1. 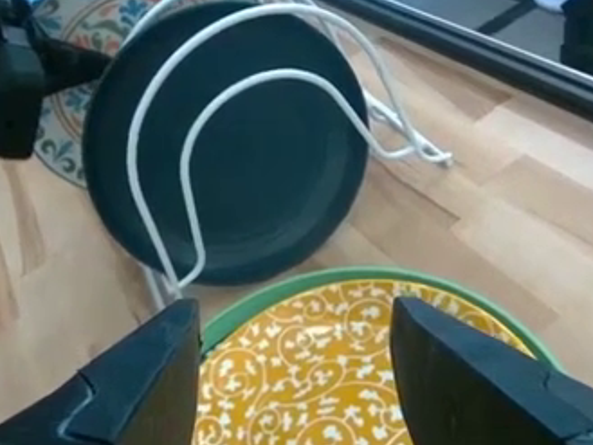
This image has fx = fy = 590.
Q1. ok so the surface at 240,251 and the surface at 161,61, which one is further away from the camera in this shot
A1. The surface at 240,251 is deeper.

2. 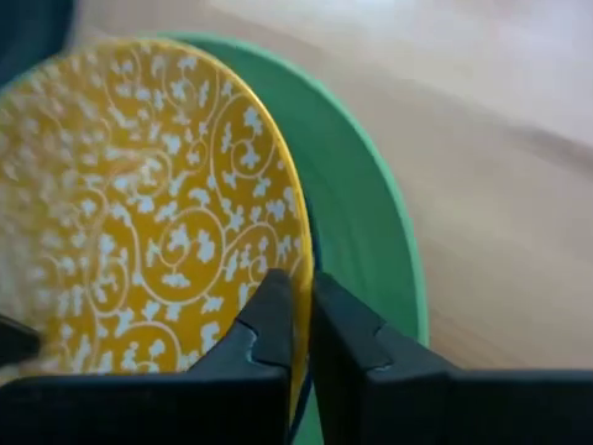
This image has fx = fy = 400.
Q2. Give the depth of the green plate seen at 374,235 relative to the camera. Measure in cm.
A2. Roughly 16.2 centimetres.

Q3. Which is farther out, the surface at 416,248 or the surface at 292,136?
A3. The surface at 292,136, I'd say.

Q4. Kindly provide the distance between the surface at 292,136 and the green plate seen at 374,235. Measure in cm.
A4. Just about 6.0 centimetres.

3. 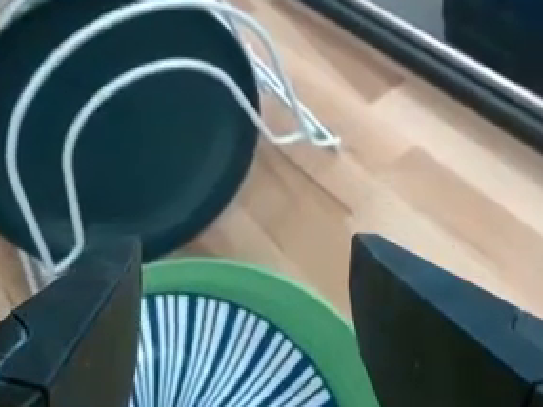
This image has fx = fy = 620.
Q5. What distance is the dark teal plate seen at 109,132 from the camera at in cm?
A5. The camera is 37.2 centimetres from the dark teal plate seen at 109,132.

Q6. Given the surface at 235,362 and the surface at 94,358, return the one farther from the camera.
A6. Looks like the surface at 235,362.

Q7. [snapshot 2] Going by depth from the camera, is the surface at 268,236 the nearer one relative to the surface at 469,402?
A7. No.

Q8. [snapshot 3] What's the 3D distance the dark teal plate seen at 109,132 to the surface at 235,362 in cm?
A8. Roughly 15.6 centimetres.

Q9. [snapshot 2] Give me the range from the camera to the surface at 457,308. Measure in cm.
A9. 14.8 centimetres, roughly.

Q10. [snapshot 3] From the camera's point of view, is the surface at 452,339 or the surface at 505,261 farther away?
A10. The surface at 505,261 sits farther back.

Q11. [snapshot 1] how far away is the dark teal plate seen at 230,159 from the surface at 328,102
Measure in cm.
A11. Straight line: 7.6 centimetres.

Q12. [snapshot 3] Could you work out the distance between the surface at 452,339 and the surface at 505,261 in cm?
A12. Straight line: 34.8 centimetres.

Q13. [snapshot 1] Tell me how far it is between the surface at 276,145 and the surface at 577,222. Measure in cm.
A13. I'd say 20.1 centimetres.

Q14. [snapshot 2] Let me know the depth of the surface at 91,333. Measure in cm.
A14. Around 14.5 centimetres.

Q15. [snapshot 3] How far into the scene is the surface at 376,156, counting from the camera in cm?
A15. About 46.4 centimetres.

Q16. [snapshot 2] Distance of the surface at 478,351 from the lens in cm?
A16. Looks like 14.2 centimetres.

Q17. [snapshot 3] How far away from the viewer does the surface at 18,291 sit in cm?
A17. About 43.8 centimetres.

